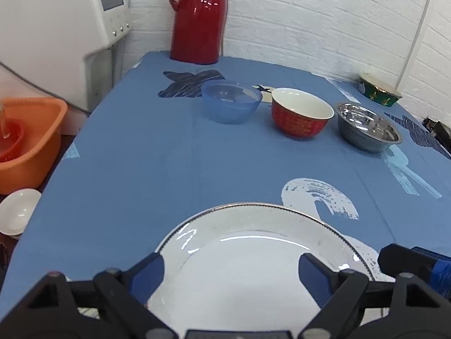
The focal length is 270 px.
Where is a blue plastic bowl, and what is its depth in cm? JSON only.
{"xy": [230, 109], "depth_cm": 38.6}
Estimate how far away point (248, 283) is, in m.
0.200
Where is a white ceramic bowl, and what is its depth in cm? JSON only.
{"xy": [14, 211], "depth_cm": 36.7}
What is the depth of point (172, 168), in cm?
31.1
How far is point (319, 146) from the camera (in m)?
0.420
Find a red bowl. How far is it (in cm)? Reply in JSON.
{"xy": [297, 119], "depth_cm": 37.9}
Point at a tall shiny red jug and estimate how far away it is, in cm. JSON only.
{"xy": [200, 9], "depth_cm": 54.7}
